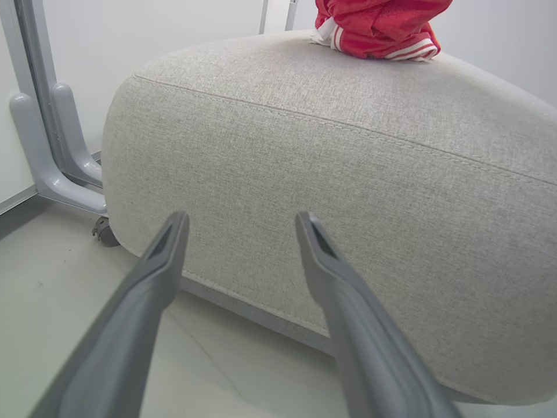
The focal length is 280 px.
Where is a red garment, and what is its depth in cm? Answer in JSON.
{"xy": [379, 28], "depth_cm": 28.8}
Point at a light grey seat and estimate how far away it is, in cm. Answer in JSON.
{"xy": [458, 184], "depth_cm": 20.6}
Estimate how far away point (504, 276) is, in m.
0.208
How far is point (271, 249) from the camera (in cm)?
27.6
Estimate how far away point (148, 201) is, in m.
0.309
